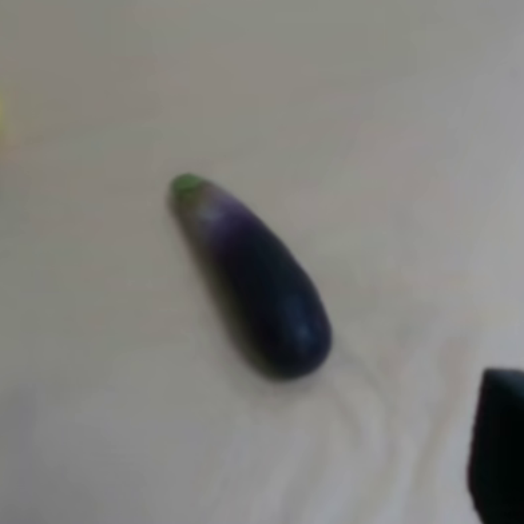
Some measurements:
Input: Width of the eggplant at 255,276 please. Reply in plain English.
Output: Close to 55 mm.
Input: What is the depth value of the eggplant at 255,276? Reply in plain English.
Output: That's 454 mm.
